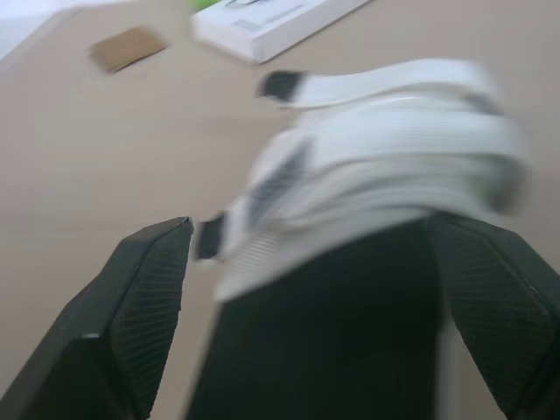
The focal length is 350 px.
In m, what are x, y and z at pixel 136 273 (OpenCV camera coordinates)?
(-0.028, 0.013, 0.065)

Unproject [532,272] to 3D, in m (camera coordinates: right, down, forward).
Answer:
(0.047, 0.012, 0.064)

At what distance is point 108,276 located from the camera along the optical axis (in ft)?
0.212

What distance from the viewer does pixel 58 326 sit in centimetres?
5.8

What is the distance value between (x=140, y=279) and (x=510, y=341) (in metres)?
0.072

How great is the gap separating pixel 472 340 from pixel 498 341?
0.011 meters

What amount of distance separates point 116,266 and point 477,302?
0.252ft

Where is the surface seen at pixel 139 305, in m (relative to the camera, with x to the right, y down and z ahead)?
(-0.027, 0.019, 0.065)

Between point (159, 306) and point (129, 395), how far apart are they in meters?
0.018

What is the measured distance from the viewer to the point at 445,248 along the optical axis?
90 millimetres

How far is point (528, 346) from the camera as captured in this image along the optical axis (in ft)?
0.199

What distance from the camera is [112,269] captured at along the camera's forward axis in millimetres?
66

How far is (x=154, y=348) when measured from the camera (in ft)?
0.233

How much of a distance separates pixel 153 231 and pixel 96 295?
0.024 metres

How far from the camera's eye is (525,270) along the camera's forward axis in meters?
0.064

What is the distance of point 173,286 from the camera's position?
8.4cm

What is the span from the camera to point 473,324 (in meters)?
0.078
